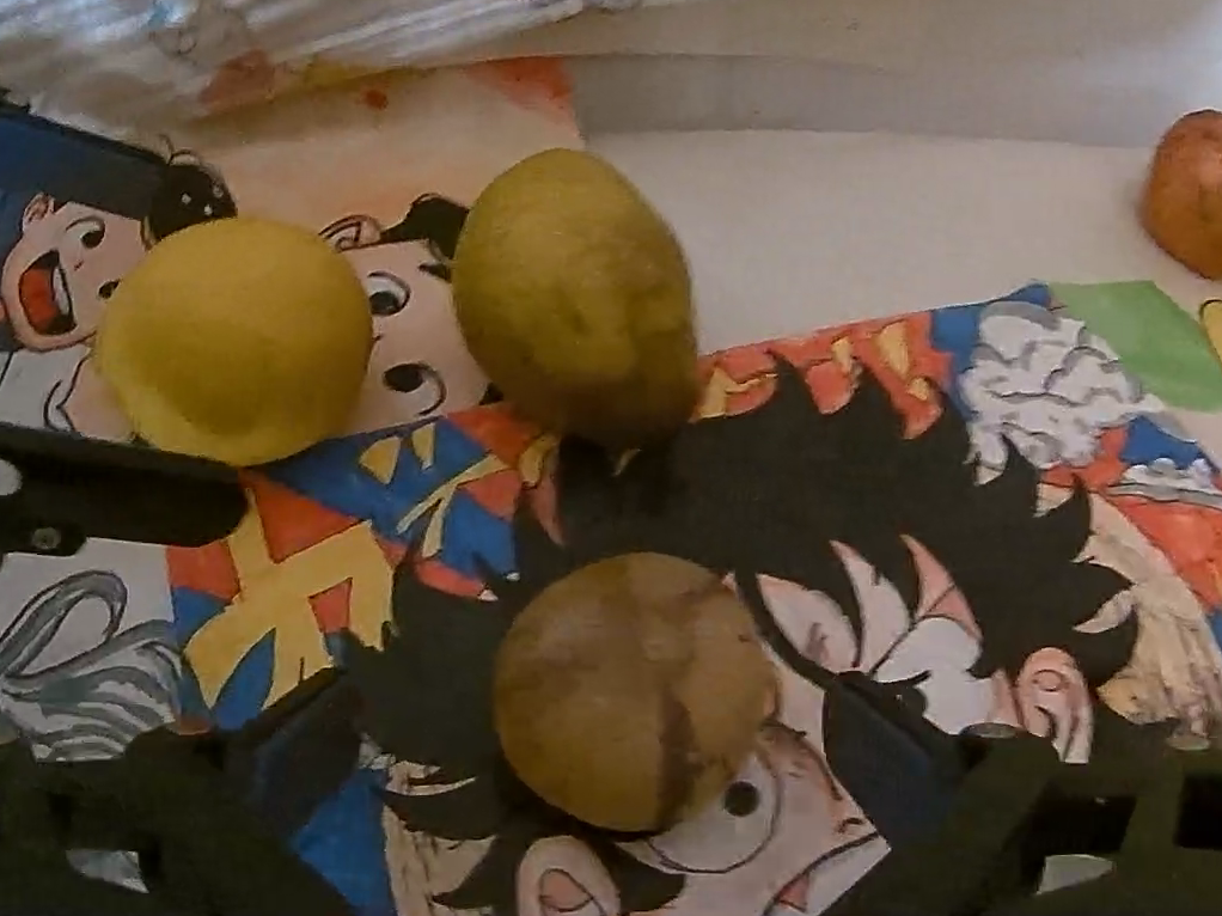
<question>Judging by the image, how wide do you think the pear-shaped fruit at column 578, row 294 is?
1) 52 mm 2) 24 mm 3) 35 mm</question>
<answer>1)</answer>
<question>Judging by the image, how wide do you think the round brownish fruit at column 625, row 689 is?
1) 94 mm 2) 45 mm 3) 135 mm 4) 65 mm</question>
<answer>2)</answer>
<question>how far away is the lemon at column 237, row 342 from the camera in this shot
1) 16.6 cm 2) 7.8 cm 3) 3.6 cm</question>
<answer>1)</answer>
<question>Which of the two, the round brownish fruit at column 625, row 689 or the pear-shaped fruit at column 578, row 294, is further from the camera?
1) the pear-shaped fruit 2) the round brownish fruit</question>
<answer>1)</answer>
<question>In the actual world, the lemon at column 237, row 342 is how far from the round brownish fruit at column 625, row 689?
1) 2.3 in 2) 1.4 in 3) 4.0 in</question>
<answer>3)</answer>
